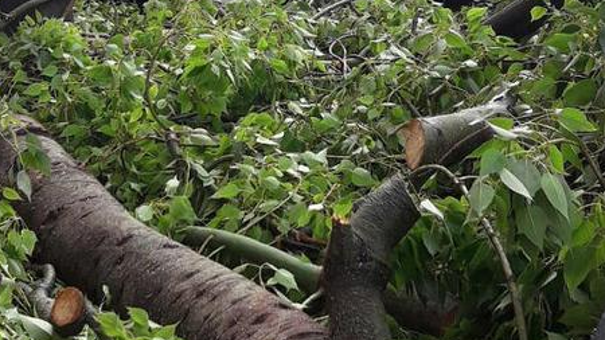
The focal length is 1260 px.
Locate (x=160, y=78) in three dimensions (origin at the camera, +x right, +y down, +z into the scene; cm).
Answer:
(-55, -36, 489)

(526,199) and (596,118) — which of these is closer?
(526,199)

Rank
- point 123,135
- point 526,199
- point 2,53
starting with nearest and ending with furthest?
point 526,199 → point 123,135 → point 2,53

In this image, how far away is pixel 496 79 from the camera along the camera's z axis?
4208mm

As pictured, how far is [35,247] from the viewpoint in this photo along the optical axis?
3970 mm

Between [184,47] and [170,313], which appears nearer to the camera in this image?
[170,313]

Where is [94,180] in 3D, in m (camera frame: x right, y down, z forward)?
(-0.70, 0.04, 4.20)

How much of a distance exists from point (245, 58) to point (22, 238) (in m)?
1.52

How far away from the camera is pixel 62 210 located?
3.97 meters

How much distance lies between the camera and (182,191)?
4129mm

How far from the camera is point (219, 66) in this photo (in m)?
4.57

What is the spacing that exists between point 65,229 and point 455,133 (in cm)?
156

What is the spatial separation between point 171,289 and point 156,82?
1.75m

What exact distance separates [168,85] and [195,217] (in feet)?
3.51

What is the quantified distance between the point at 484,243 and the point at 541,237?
400mm

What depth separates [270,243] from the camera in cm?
373

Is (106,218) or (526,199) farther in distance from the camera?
(106,218)

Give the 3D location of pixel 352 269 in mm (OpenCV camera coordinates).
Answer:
(108, 213, 2681)

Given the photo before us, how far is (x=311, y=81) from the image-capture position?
503cm

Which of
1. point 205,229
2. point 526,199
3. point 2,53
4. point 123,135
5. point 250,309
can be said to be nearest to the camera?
point 526,199

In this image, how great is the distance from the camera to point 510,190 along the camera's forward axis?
2.48 meters

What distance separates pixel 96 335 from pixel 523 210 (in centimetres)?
107

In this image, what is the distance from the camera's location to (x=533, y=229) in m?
2.38
